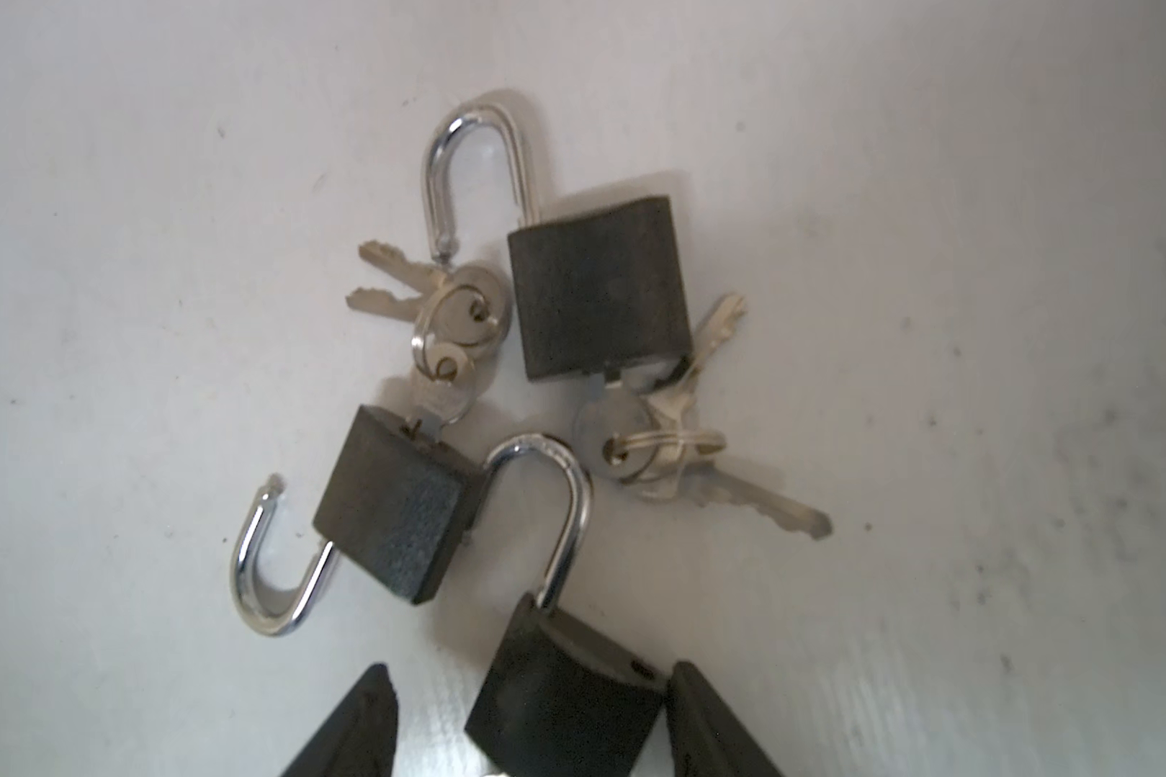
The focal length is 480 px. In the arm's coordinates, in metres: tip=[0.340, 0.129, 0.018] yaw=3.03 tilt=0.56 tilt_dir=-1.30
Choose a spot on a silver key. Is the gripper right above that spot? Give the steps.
Silver key: at (441, 394)
Spot straight below the gripper: (527, 691)
Offset right in the image ≈ -0.020 m
Offset up in the image ≈ 0.055 m
Image right, in the arm's axes = (cos(yaw), sin(yaw)) = (cos(3.03), sin(3.03)) = (-0.994, 0.111)
Image up, in the arm's axes = (-sin(yaw), cos(yaw)) = (-0.111, -0.994)
Move = offset right × image right + offset up × image up = -0.020 × (-0.994, 0.111) + 0.055 × (-0.111, -0.994) = (0.014, -0.057) m
Target = tip + move = (0.340, 0.129) + (0.014, -0.057) = (0.354, 0.072) m
Length of the move = √(0.014² + (-0.057)²) = 0.059 m
Lined up (within 0.02 m)? 0.059 ≥ 0.02, so no
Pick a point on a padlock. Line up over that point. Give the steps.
Padlock: at (570, 698)
Spot straight below the gripper: (527, 691)
Offset right in the image ≈ 0.009 m
Offset up in the image ≈ 0.000 m
Image right, in the arm's axes = (cos(yaw), sin(yaw)) = (cos(3.03), sin(3.03)) = (-0.994, 0.111)
Image up, in the arm's axes = (-sin(yaw), cos(yaw)) = (-0.111, -0.994)
Move = offset right × image right + offset up × image up = 0.009 × (-0.994, 0.111) + 0.000 × (-0.111, -0.994) = (-0.009, 0.001) m
Target = tip + move = (0.340, 0.129) + (-0.009, 0.001) = (0.331, 0.130) m
Length of the move = √((-0.009)² + 0.001²) = 0.009 m
Lined up before moving (within 0.02 m)? 0.009 < 0.02, so yes
